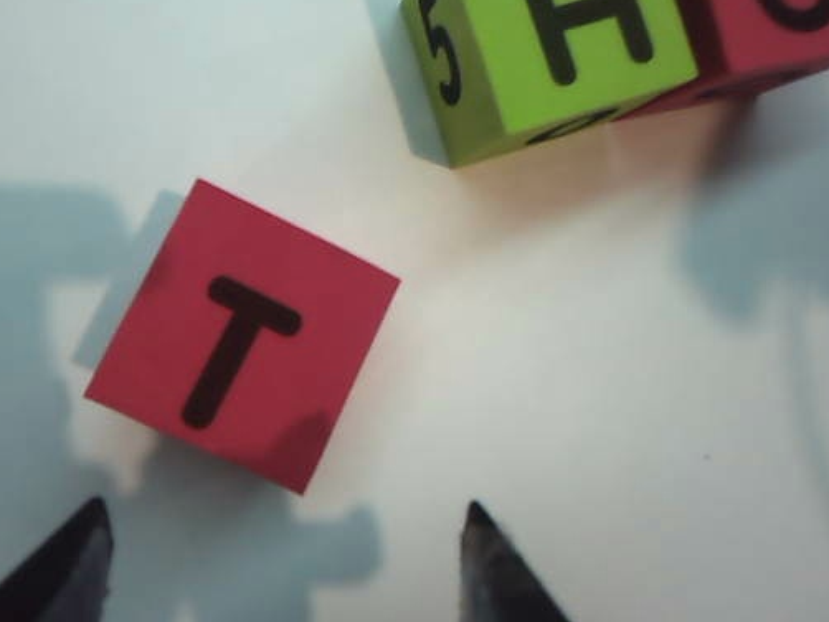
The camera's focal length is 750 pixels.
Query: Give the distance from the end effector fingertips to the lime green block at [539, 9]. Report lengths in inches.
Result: Close to 5.1 in.
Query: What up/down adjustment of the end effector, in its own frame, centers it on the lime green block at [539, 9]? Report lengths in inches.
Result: You'd move 1.6 in up.
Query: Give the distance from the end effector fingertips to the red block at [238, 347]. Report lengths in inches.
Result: Close to 2.6 in.
